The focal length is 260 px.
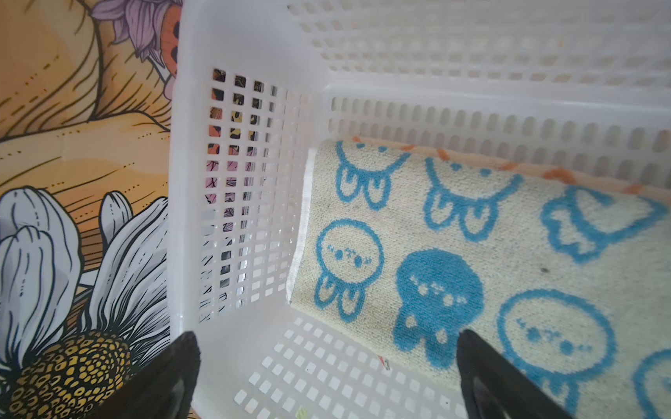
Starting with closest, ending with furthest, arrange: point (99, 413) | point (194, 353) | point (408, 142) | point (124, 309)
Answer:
point (99, 413), point (194, 353), point (408, 142), point (124, 309)

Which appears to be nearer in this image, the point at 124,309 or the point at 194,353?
the point at 194,353

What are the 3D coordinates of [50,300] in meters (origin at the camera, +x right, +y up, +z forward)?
(-0.208, -0.062, 0.190)

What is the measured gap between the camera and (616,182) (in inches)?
5.64

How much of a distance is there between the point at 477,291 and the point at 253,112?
176 millimetres

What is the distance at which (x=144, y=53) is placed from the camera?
0.625 feet

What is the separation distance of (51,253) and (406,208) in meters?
0.245

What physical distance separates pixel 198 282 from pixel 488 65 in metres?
0.219

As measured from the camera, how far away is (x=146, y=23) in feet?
0.611

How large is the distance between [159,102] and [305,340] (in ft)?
0.728

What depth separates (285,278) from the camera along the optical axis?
0.245 metres

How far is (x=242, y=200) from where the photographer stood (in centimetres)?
19.1

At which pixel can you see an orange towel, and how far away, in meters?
[560, 172], 0.152 meters

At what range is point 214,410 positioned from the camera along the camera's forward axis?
0.178m

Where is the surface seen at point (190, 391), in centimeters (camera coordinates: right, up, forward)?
(-4.9, -5.8, 9.1)

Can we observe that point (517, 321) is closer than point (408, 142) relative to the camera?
Yes

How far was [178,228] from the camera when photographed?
0.541ft

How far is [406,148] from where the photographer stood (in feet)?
0.589

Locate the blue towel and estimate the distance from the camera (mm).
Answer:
(532,276), 144 mm
